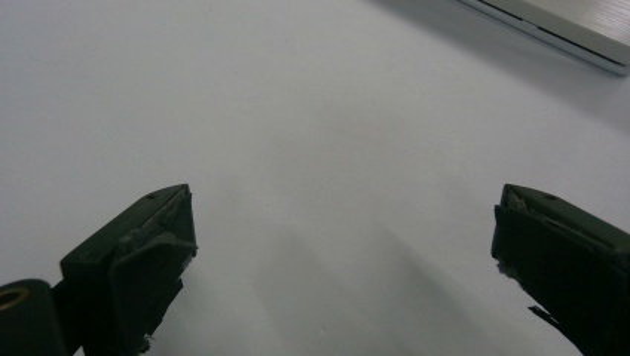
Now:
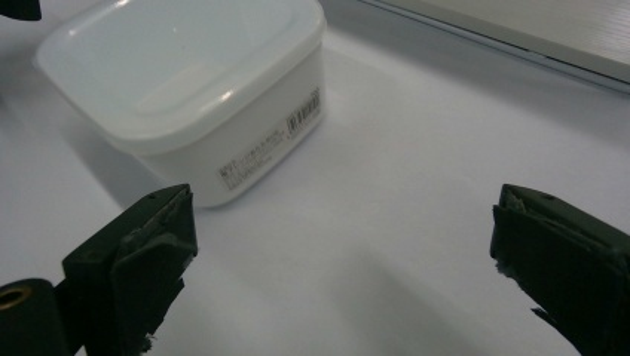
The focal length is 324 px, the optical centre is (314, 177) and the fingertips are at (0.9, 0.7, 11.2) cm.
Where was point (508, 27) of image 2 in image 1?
out of view
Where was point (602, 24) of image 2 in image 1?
[593, 0]
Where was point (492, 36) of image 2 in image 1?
[488, 1]
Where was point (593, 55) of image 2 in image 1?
[584, 29]
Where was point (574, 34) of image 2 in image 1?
[568, 7]
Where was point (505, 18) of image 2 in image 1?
out of view
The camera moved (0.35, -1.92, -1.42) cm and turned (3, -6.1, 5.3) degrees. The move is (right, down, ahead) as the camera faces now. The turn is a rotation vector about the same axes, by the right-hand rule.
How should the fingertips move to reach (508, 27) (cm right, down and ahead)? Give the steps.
Same point in image 1: out of view, so can't triangulate
Depth ≈ 20.0 cm
Right of the camera ≈ 12.1 cm
Down from the camera ≈ -9.4 cm
From the fingertips = (right, down, depth) - fingertips = (12.1, -9.4, 20.0) - (0.9, 0.7, 11.2) = (11.2, -10.1, 8.8) cm
Is that point where the fingertips would close? no
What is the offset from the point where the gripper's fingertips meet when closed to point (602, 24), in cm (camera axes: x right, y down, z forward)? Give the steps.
Same point in image 1: (593, 0)
Lens distortion: small
Without the rotation = (593, 0) rotated by (-3, 6.1, -5.3) degrees = (630, -23)
Parallax in y = -23 - 24 = -47 px
Pixels from centre = -23 - 177 = -200 px
Depth = (focal length · move down - pixels from centre · move ahead) / parallax = (324 · (-1.92) - (-200) · (-1.42)) / (-47) = (-622.08 - 284) / (-47) = -906.08 / (-47) = 19.3 cm
Right of the camera ≈ 17.3 cm
Down from the camera ≈ -9.2 cm
From the fingertips = (right, down, depth) - fingertips = (17.3, -9.2, 19.3) - (0.9, 0.7, 11.2) = (16.4, -9.9, 8.1) cm
Is that point where the fingertips would close? no
